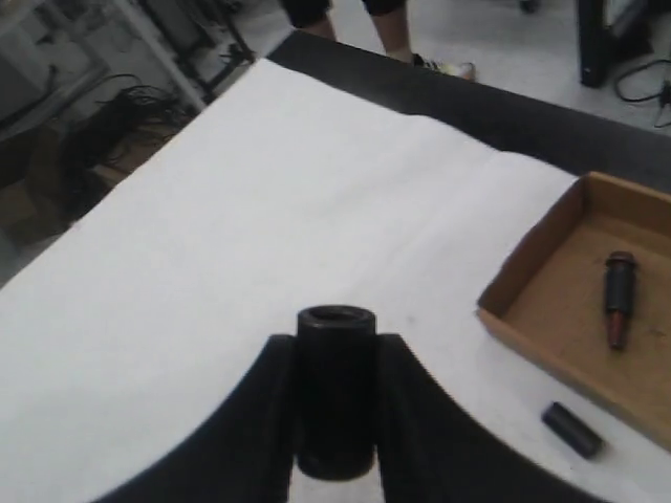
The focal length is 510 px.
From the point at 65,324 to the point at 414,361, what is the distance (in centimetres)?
58.4

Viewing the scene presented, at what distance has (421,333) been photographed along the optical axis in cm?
41.8

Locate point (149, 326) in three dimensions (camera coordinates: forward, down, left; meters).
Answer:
(0.533, 0.103, 0.194)

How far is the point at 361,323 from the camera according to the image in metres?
0.106

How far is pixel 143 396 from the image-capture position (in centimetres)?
48.5

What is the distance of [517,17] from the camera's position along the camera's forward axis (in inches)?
65.86

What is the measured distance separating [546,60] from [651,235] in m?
1.281

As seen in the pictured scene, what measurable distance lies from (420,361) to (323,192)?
0.220 m

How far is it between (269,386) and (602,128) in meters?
0.474

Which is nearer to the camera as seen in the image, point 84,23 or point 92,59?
point 92,59

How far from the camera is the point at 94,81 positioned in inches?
97.79

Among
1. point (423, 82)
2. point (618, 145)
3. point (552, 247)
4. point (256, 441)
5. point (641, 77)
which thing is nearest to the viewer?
point (256, 441)

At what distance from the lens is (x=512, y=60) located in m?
1.567

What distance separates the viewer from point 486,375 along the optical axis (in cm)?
38.1

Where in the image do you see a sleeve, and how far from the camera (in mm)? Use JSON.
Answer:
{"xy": [336, 402], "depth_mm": 104}

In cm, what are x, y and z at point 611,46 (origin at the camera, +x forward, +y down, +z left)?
(140.8, -49.1, -74.7)

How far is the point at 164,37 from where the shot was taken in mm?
1948

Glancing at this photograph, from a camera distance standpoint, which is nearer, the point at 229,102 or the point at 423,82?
the point at 423,82
